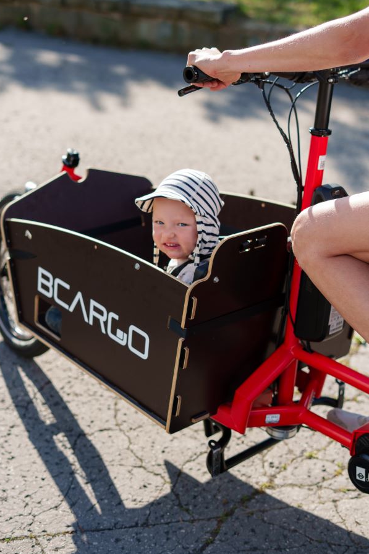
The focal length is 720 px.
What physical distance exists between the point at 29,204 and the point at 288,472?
1.35 m

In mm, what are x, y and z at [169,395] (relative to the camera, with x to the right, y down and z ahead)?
(-45, 347, 2116)

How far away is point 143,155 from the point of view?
504cm

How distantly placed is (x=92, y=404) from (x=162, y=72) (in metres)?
4.66

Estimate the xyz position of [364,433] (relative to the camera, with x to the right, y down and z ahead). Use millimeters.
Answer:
(525, 453, 2090)

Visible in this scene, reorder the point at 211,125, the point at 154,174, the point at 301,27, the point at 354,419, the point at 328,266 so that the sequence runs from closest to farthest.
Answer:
the point at 328,266
the point at 354,419
the point at 154,174
the point at 211,125
the point at 301,27

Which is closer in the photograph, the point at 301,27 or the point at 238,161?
the point at 238,161

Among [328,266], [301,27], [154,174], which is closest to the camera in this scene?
[328,266]

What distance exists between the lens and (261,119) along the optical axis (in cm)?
577

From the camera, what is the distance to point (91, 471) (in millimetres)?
2521

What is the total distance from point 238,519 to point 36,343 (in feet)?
3.75

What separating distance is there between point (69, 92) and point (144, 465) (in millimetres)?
4364

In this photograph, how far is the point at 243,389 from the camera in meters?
2.24

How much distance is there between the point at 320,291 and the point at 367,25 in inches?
28.4

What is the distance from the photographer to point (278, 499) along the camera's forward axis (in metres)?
2.43

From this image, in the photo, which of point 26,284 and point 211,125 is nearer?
point 26,284

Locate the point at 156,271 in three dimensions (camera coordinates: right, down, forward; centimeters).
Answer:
(-8, -2, 204)

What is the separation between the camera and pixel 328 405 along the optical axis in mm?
2612

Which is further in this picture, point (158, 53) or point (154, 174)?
point (158, 53)

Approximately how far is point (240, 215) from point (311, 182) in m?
0.58

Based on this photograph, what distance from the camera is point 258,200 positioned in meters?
2.59

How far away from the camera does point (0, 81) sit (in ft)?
21.0

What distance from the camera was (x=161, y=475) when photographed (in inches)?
98.9
